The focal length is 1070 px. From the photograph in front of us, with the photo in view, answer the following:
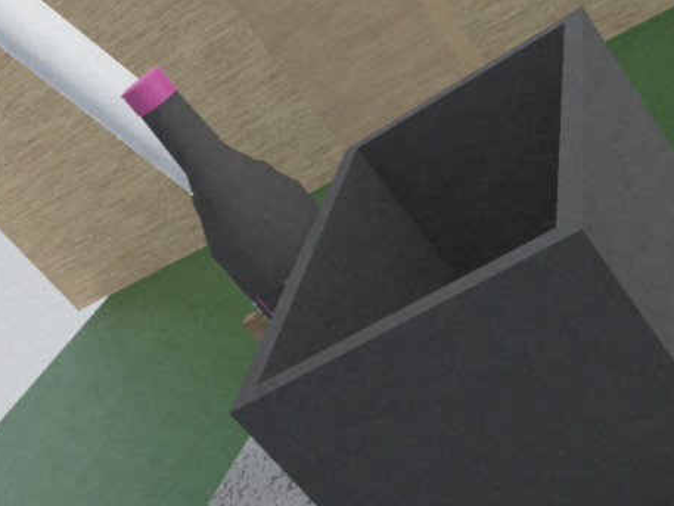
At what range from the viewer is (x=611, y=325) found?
0.463 m

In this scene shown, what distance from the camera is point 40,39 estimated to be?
776 mm

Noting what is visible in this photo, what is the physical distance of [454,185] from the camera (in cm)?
76.5

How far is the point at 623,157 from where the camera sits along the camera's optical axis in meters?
0.578

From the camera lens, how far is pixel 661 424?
19.12 inches

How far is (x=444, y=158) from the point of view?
0.756 metres

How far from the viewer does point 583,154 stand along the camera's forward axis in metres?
0.504

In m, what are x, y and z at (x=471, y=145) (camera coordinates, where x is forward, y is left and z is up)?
(0.746, -0.094, 0.076)

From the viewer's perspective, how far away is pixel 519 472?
0.517m

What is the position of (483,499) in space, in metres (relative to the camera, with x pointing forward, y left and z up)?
(0.530, -0.073, -0.123)

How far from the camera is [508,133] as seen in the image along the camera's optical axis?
0.736m
